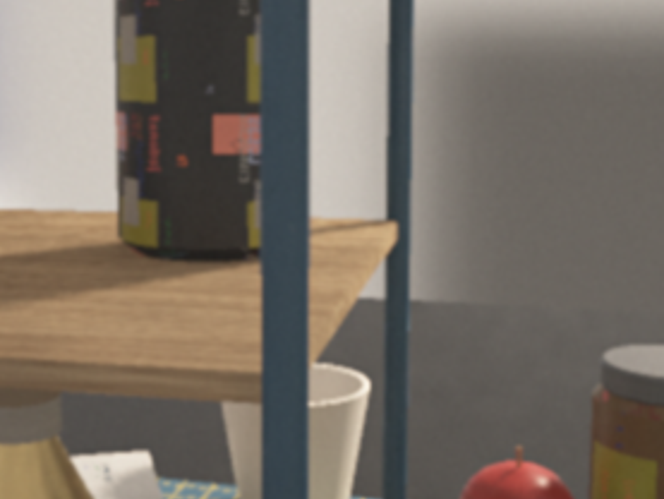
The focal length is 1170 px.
- Estimate the distance from the camera to point (636, 430).
(a) 390mm
(b) 258mm
(c) 886mm
(d) 588mm
- d
- Distance, point (140, 65) to point (626, 363)?
(a) 588mm
(b) 312mm
- b
- From where this photo was taken, how far away is point (389, 130)?
(a) 533mm
(b) 818mm
- a
- Which has the larger distance to the camera, point (305, 29) or point (626, 363)?
(a) point (626, 363)
(b) point (305, 29)
- a
- What depth does the camera see point (140, 65) at?
(a) 420mm
(b) 881mm
- a
